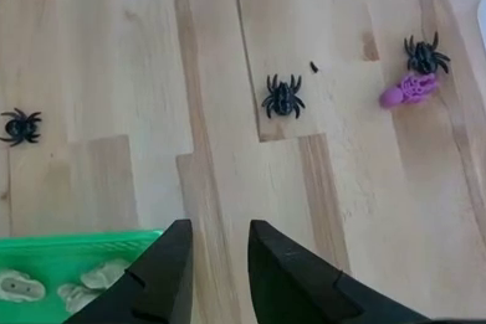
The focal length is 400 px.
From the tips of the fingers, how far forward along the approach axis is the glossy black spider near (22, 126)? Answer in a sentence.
Depth-wise, along the approach, the glossy black spider near (22, 126) lies in front of the fingers by 18.2 centimeters.
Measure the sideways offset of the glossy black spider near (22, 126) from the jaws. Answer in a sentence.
Measured left/right from the fingertips, the glossy black spider near (22, 126) sits 12.7 centimeters left.
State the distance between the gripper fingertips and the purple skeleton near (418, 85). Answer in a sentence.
Right now, the purple skeleton near (418, 85) is 21.0 centimeters from the gripper tips.
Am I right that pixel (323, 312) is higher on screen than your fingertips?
No.
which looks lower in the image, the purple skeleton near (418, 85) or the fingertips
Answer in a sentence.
In the image, the fingertips appear lower than the purple skeleton near (418, 85).
